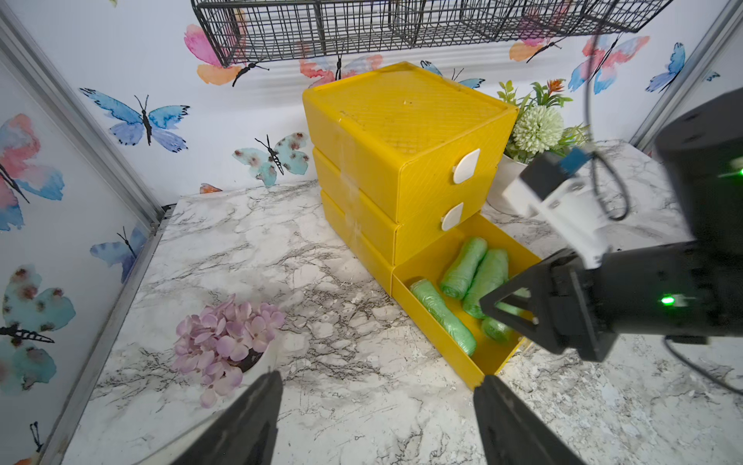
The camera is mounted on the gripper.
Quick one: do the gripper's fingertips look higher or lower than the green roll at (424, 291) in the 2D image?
In the 2D image, the gripper's fingertips appear lower than the green roll at (424, 291).
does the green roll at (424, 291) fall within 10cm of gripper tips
no
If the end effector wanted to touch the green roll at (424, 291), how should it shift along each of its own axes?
It's 67mm right, 133mm down and 221mm forward.
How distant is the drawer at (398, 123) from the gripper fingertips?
254mm away.
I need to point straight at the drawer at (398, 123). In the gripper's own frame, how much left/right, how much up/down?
Go 26mm right and 63mm up.
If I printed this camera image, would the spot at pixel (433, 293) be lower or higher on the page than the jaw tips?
In the camera image, the spot at pixel (433, 293) appears higher than the jaw tips.
